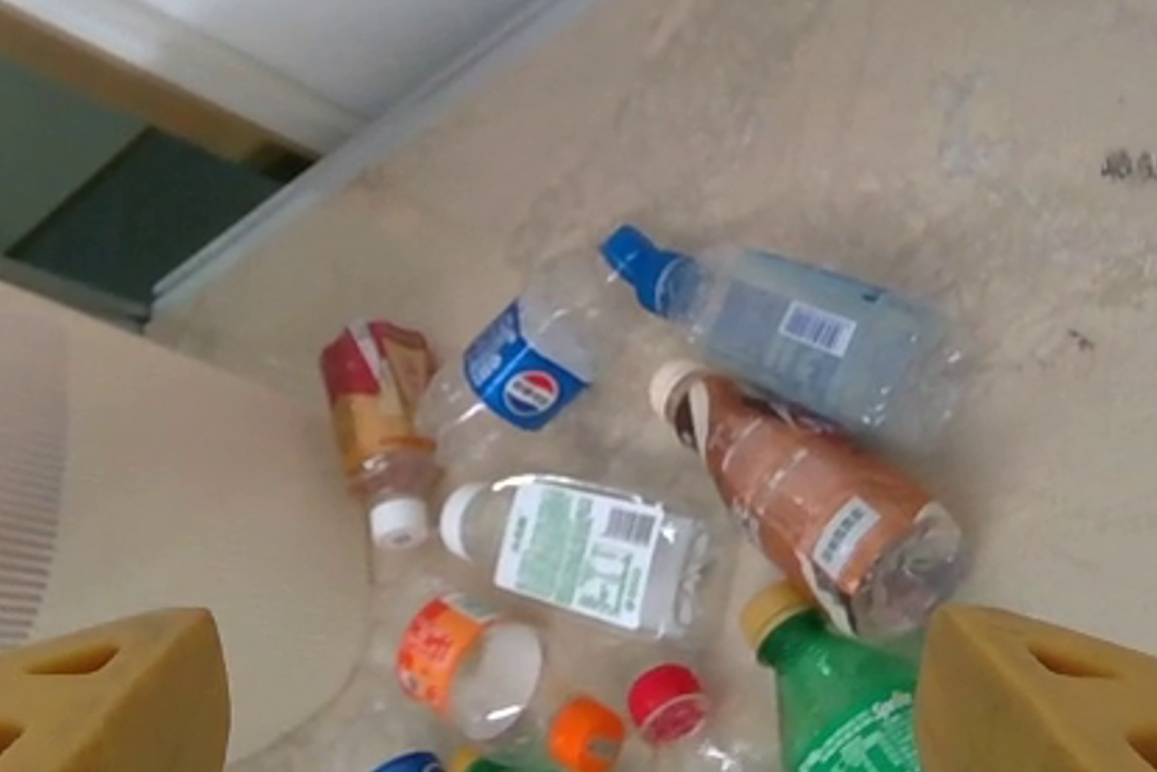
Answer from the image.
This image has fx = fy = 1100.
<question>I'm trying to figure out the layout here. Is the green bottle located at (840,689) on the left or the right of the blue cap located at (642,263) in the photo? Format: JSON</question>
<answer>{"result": "right"}</answer>
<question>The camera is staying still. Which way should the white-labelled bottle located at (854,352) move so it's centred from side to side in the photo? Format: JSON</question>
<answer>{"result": "left"}</answer>
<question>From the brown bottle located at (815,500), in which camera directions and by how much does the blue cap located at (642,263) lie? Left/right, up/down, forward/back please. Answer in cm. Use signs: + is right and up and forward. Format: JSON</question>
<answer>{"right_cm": -5.4, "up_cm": 8.7, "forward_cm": 13.7}</answer>
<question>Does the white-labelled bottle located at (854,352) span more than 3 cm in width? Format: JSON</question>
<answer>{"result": true}</answer>
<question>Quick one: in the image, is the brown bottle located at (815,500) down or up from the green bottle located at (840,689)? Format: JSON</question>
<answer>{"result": "up"}</answer>
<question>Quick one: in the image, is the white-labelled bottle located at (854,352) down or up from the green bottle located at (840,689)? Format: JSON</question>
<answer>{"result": "up"}</answer>
